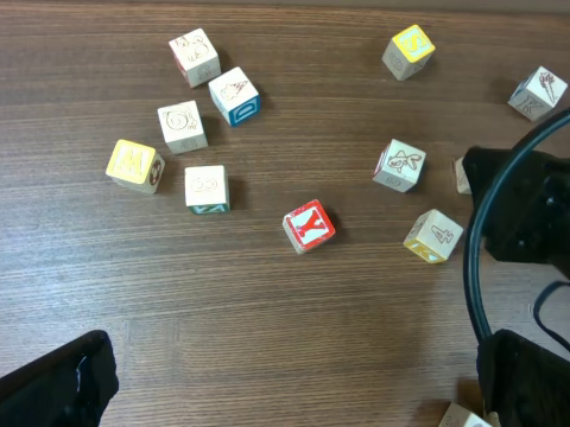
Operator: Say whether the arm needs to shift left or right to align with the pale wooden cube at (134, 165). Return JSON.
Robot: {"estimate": "left"}
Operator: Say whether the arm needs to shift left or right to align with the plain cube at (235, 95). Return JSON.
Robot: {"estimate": "left"}
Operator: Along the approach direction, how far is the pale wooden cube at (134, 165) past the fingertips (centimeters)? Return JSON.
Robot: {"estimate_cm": 20.5}
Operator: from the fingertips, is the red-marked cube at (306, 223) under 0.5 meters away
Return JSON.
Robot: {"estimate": true}
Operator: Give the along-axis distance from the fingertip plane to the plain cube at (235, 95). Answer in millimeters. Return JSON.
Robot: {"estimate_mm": 249}
